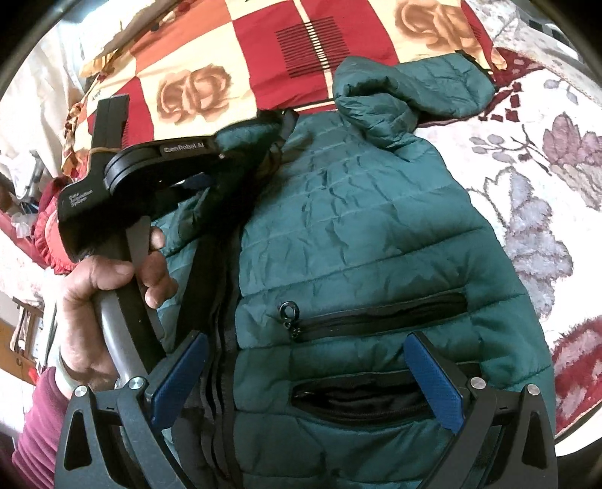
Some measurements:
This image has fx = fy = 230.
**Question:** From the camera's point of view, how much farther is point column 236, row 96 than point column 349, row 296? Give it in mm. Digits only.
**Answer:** 200

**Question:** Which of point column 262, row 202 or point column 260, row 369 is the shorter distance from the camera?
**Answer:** point column 260, row 369

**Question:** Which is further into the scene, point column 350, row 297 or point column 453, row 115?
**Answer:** point column 453, row 115

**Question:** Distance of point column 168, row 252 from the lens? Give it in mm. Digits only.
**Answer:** 273

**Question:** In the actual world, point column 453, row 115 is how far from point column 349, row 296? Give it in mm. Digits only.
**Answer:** 316

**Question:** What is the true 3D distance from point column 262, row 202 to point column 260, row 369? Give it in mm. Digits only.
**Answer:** 171

